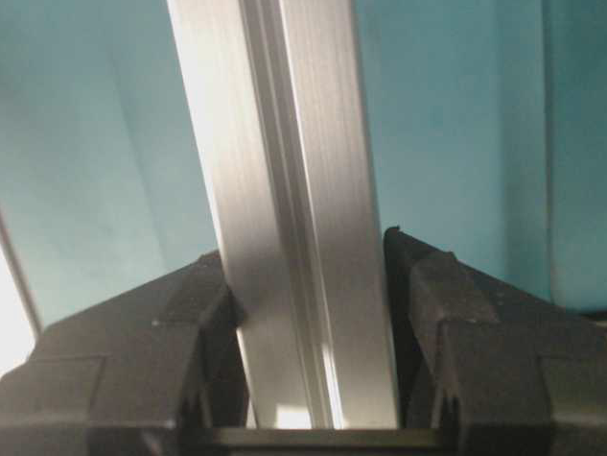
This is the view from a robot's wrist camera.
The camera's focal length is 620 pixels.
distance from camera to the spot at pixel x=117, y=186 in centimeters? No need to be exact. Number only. 51
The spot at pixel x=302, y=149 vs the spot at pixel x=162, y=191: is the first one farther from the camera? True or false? false
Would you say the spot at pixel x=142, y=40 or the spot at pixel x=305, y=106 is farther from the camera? spot at pixel x=142, y=40
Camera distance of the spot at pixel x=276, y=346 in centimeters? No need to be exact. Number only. 12
